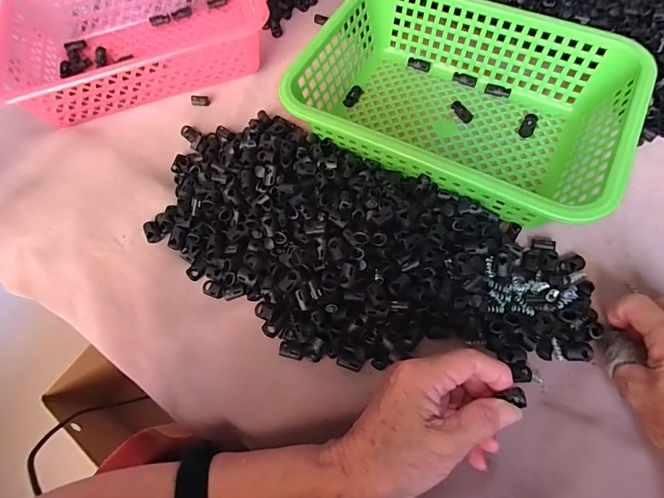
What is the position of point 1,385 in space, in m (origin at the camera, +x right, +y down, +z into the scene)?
(-0.739, 0.301, 0.877)

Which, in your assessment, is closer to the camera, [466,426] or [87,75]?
[466,426]

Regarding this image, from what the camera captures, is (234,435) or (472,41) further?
(472,41)

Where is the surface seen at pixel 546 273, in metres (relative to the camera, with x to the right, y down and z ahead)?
(0.184, 0.020, 0.340)

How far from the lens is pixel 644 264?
348 millimetres

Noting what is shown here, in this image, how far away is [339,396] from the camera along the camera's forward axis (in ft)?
1.011

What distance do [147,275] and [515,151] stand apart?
0.383 metres

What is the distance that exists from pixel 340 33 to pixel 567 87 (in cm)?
24.7

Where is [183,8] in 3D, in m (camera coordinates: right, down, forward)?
(-0.206, -0.332, 0.511)

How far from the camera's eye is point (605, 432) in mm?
292

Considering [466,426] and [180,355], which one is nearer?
[466,426]

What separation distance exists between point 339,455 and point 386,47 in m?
0.436

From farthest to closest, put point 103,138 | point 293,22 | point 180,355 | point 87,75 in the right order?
point 293,22
point 103,138
point 87,75
point 180,355

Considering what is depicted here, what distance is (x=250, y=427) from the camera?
1.028 ft

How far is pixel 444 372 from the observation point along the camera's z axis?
0.856 feet

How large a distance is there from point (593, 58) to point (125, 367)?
1.725 ft

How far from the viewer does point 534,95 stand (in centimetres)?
42.8

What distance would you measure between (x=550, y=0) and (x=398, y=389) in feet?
1.605

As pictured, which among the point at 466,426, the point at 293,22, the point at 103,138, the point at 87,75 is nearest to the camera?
the point at 466,426

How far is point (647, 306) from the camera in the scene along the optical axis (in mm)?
277

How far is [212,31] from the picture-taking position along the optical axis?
0.505 m

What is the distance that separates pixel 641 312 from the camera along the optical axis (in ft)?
0.917

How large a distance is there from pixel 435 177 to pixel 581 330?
0.170 metres
